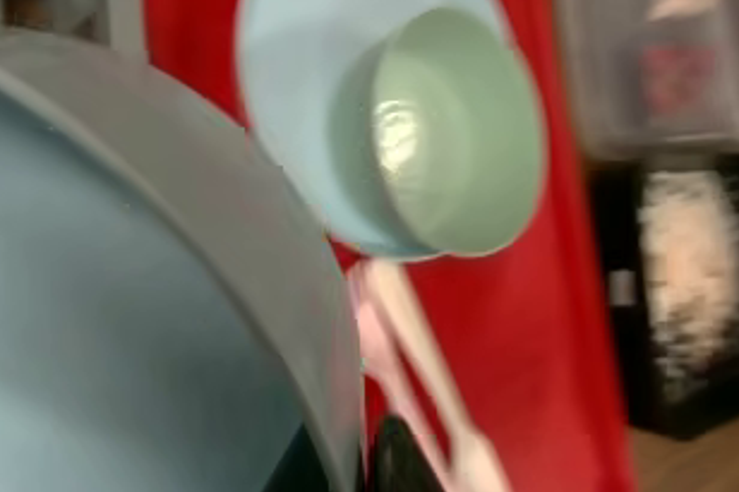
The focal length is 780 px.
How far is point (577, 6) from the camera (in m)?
0.520
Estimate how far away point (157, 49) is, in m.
0.322
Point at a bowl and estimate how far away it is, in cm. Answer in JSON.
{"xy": [459, 138], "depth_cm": 42.9}
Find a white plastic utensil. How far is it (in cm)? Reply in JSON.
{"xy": [481, 478], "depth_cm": 40.2}
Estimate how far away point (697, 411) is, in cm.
53.7
